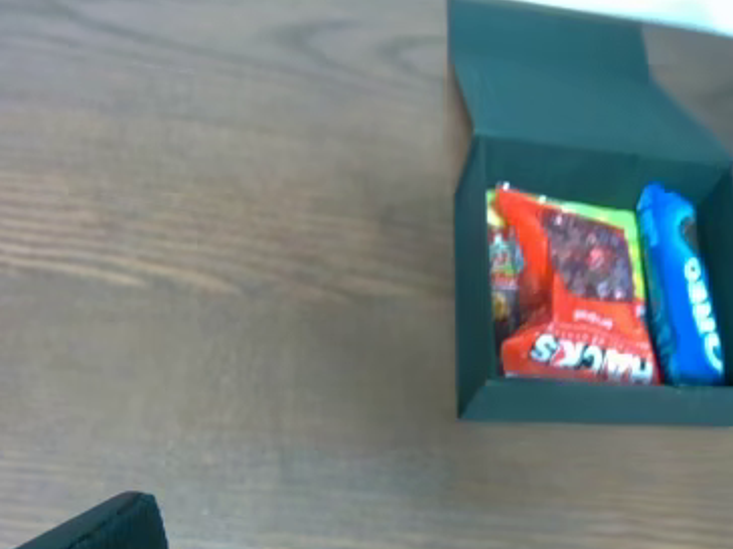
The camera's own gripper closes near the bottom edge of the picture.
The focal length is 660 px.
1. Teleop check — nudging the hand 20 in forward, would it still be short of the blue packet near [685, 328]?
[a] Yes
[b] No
b
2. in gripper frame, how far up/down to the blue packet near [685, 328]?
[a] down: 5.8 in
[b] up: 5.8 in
a
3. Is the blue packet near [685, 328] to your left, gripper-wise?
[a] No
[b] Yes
a
